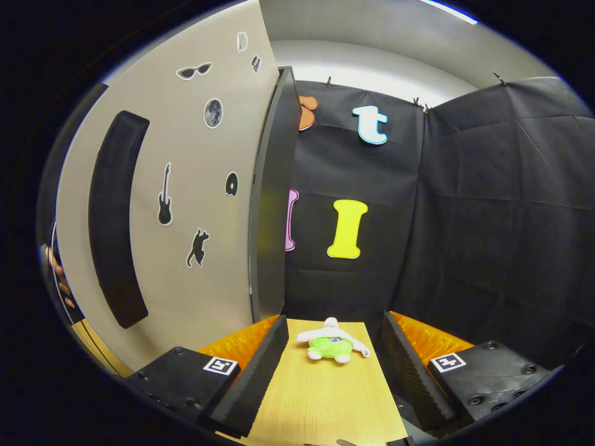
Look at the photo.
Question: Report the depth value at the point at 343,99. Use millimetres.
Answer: 726mm.

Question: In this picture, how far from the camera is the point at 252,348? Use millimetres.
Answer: The depth is 92mm.

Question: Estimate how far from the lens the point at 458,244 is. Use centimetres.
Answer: It's roughly 52.2cm from the lens.

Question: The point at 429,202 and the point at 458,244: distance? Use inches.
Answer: ~9.5in

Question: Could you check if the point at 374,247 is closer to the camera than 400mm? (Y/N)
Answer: N

